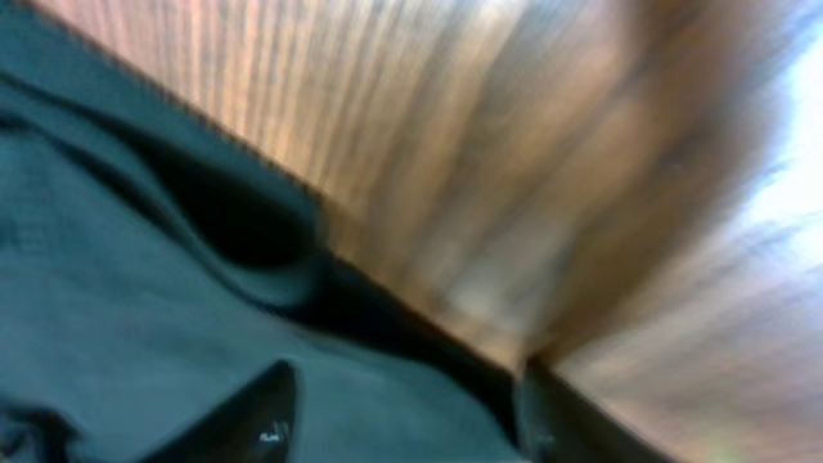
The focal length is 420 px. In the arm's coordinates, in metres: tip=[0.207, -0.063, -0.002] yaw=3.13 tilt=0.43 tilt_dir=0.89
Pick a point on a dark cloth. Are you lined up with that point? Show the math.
Dark cloth: at (167, 264)
Spot straight below the gripper: (414, 360)
Offset right in the image ≈ -0.061 m
Offset up in the image ≈ 0.016 m
Image right, in the arm's axes = (cos(yaw), sin(yaw)) = (cos(3.13), sin(3.13)) = (-1.000, 0.012)
Image up, in the arm's axes = (-sin(yaw), cos(yaw)) = (-0.012, -1.000)
Move = offset right × image right + offset up × image up = -0.061 × (-1.000, 0.012) + 0.016 × (-0.012, -1.000) = (0.061, -0.017) m
Target = tip + move = (0.207, -0.063) + (0.061, -0.017) = (0.268, -0.080) m
Length of the move = √(0.061² + (-0.017)²) = 0.063 m
Lined up (within 0.02 m)? 0.063 ≥ 0.02, so no
